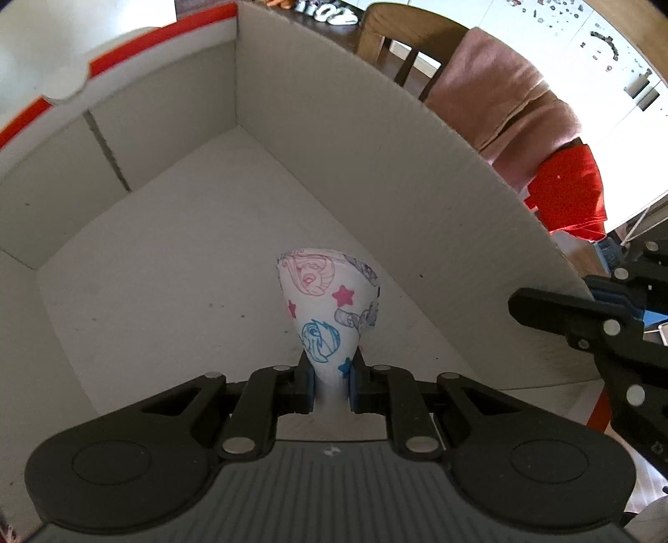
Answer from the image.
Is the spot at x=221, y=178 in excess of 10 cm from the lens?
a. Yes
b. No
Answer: a
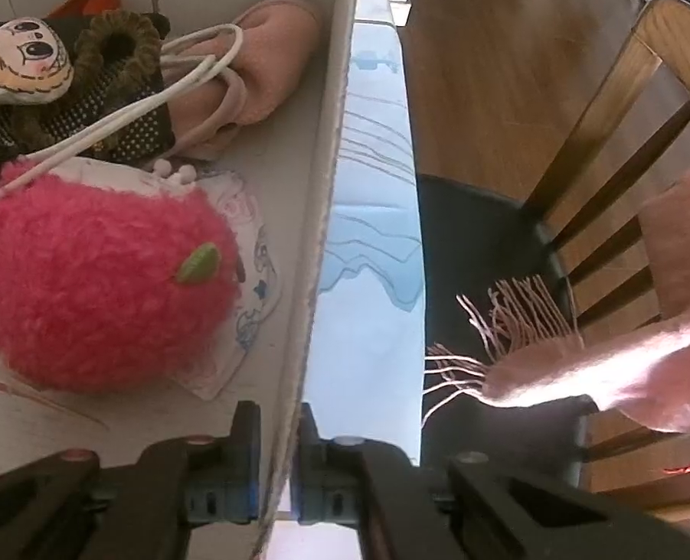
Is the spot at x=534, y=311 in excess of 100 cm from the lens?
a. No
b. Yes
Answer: a
